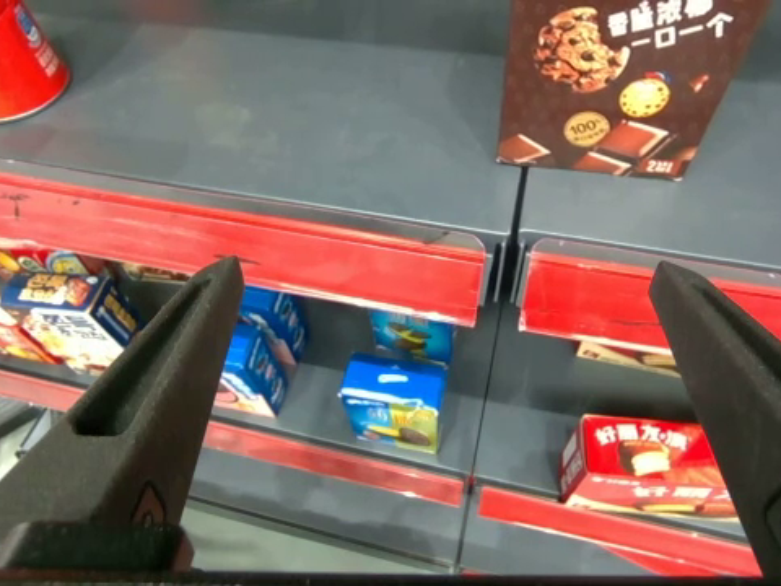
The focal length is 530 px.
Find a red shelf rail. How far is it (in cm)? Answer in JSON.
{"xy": [301, 244], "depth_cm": 26.8}
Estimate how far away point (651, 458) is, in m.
0.49
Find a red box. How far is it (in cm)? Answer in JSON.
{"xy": [628, 464], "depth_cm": 48.8}
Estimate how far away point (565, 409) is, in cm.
63.3
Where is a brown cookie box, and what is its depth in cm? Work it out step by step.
Pixel: (628, 82)
Endpoints: (505, 73), (725, 90)
Span in the image = √((725 - 505)² + (90 - 73)²) = 221 px
Real span ≈ 9.0 cm
Distance from the camera = focal length × real span / span in the image = 530 × 9.0 / 221 = 21.6 cm
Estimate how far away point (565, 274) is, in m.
0.24
